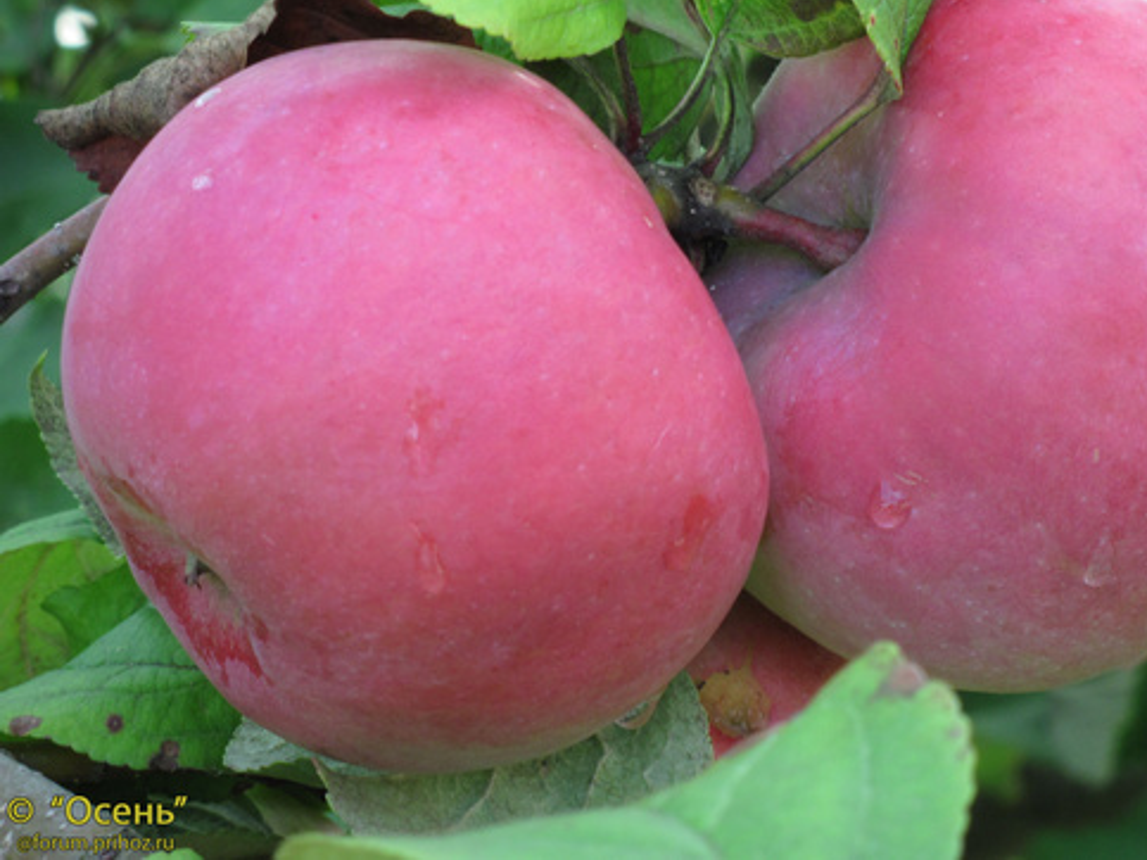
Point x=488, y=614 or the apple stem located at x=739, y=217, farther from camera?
The apple stem located at x=739, y=217
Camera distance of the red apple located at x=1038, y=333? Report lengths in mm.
228 mm
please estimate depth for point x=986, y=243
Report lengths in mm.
232 mm
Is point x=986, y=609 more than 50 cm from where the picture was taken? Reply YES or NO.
NO
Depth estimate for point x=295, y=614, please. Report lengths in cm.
21.9 cm
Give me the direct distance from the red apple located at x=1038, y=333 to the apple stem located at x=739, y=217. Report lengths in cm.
4.3 cm
